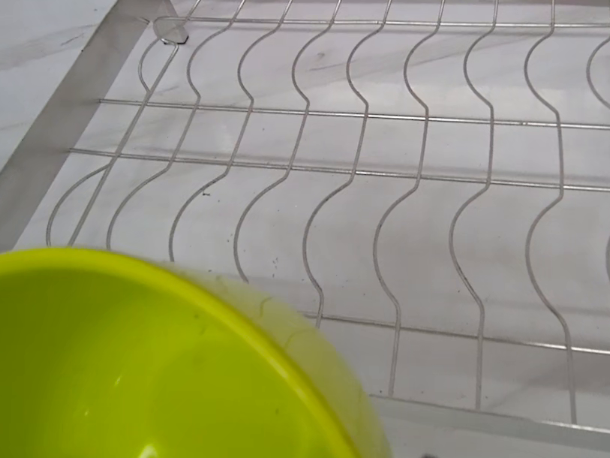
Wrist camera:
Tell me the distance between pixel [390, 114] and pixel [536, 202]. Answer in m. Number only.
0.116
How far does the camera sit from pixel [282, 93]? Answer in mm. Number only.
382
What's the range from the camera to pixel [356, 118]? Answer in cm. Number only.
34.8
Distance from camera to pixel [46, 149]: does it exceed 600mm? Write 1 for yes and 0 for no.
0
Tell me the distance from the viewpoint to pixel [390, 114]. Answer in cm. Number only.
34.3
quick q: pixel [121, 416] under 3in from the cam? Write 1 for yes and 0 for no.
0
